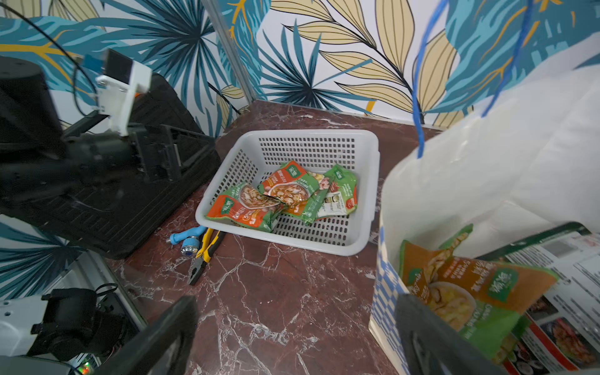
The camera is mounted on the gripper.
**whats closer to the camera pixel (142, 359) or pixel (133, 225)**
Pixel (142, 359)

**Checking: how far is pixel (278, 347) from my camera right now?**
~36.1 centimetres

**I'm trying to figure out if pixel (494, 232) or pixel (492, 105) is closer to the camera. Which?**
Pixel (492, 105)

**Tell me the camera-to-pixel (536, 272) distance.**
~21.5 centimetres

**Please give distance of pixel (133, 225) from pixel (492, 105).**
~70.3 centimetres

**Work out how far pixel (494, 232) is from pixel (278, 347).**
~41.2 centimetres

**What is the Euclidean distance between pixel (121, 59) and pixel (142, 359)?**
~31.1 centimetres

